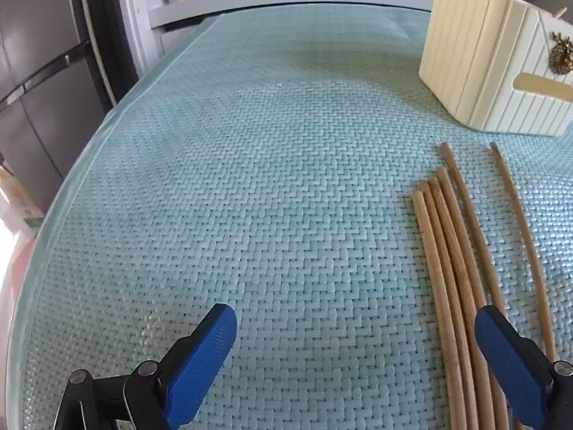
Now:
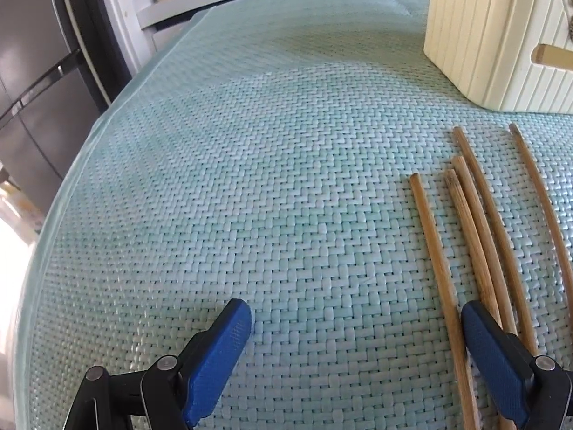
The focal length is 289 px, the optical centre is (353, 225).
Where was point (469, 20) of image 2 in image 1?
[461, 49]
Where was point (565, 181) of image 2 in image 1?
[537, 192]
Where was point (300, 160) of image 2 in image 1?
[308, 162]
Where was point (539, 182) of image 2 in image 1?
[513, 192]
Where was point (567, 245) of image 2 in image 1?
[536, 245]
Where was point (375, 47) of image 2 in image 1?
[375, 67]
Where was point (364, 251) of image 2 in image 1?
[362, 238]
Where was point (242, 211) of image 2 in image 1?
[257, 201]
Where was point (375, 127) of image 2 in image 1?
[373, 139]
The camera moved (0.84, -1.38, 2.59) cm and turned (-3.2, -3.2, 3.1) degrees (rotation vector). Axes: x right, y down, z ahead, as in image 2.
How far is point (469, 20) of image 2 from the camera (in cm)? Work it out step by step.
Match in image 1: (461, 49)
Lens distortion: too large to triangulate
Depth by eye ≈ 16.2 cm
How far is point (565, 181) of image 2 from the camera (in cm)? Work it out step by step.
Match in image 1: (537, 192)
Lens distortion: too large to triangulate
Depth by eye ≈ 15.6 cm
